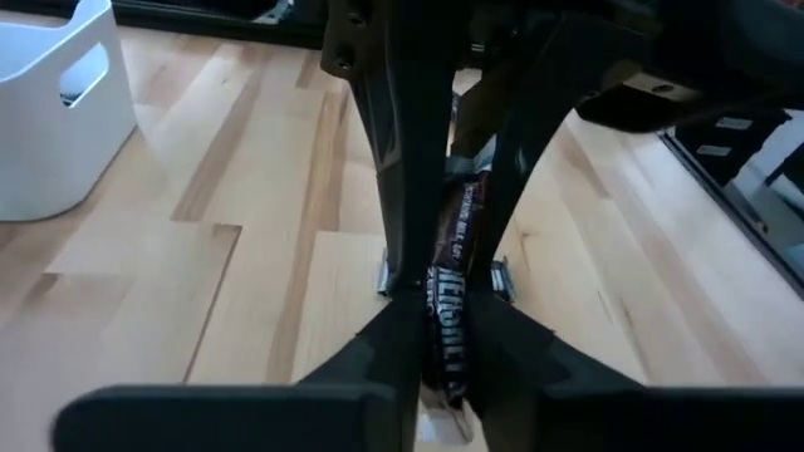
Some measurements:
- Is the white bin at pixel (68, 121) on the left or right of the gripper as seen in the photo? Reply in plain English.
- Aligning the TCP with the white bin at pixel (68, 121) requires a shift to the left.
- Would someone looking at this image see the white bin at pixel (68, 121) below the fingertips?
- No.
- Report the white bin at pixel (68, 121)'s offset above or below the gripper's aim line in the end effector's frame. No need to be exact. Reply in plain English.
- The gripper's vertical error to the white bin at pixel (68, 121), expressed in its own frame, is 4 centimeters up.
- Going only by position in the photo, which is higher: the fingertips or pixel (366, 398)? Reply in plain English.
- The fingertips are higher in the photo.
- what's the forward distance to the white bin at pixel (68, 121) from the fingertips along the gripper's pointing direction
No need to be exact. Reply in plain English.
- Along where the gripper points, the separation between its tips and the white bin at pixel (68, 121) is 13 centimeters.
